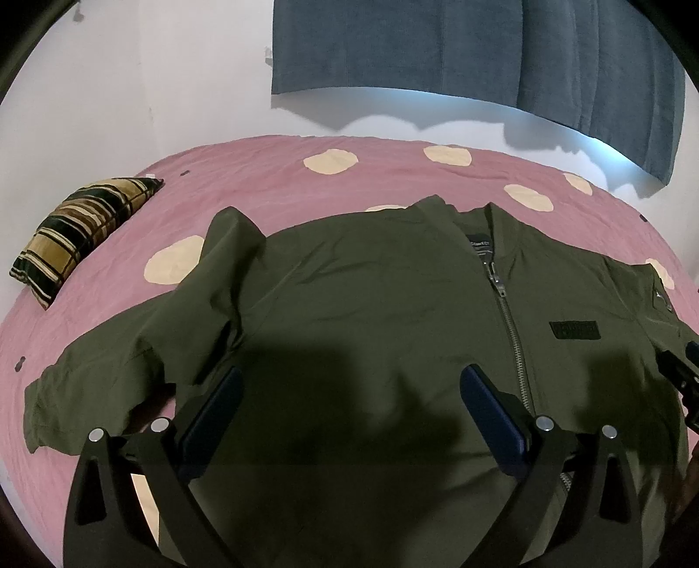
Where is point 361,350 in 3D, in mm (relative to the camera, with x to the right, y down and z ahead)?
(8, 43, 197)

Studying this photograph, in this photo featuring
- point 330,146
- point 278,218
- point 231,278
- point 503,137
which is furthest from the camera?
point 503,137

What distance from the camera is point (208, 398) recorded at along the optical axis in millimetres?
77

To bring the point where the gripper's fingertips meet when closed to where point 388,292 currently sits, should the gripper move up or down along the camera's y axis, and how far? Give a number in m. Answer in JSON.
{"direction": "up", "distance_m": 0.036}

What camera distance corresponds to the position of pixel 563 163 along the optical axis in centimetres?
62.5

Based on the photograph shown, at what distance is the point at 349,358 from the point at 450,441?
0.305 ft

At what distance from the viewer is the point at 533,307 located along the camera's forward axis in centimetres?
22.1

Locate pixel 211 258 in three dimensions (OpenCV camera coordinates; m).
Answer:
(-0.105, -0.026, 0.182)

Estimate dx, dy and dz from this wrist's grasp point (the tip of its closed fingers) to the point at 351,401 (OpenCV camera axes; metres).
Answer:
(0.001, 0.037, 0.038)

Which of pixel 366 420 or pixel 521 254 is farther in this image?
pixel 521 254

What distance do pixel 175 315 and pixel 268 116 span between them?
2.730 feet

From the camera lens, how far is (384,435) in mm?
151

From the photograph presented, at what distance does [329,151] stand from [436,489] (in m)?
0.548

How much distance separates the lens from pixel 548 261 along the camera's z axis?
263 mm

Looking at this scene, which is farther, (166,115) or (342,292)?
(166,115)

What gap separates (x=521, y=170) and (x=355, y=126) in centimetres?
50.2

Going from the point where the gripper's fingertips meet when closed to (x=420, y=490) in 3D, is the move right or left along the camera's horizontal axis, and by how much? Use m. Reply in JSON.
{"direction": "right", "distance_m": 0.041}

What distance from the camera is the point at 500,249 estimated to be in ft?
0.925

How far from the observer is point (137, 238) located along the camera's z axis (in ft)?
1.099

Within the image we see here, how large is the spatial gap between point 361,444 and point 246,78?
3.191ft

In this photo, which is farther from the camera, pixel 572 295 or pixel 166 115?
pixel 166 115

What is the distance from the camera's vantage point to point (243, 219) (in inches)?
9.36

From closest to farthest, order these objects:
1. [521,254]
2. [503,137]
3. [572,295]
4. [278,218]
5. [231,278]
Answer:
1. [231,278]
2. [572,295]
3. [521,254]
4. [278,218]
5. [503,137]

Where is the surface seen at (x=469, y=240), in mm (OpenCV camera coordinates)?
(145, -64, 299)

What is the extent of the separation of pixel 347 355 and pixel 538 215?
1.326 ft

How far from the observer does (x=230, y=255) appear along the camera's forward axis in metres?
0.194

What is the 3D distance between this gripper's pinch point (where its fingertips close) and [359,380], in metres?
0.056
